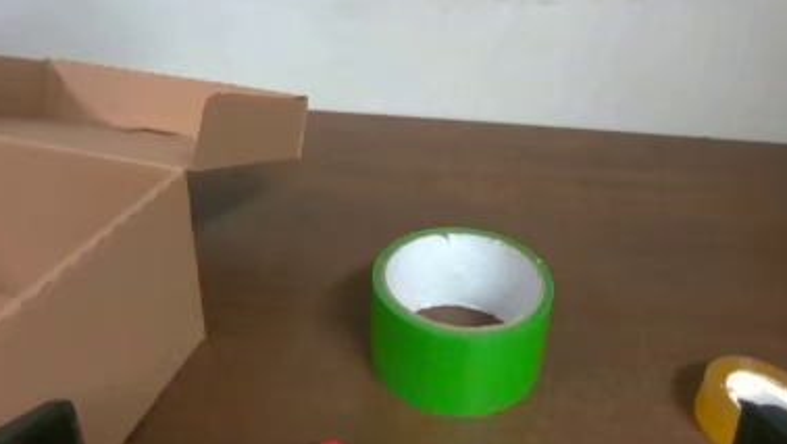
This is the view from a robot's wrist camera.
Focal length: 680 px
Operator: Trimming the picture from its right side, which would disappear sooner: the green tape roll at (459, 370) or the yellow tape roll at (742, 378)?
Robot: The yellow tape roll.
Operator: Would it be wrong to deny that the green tape roll at (459, 370) is to the right of the yellow tape roll at (742, 378), from the camera's perspective?
Robot: No.
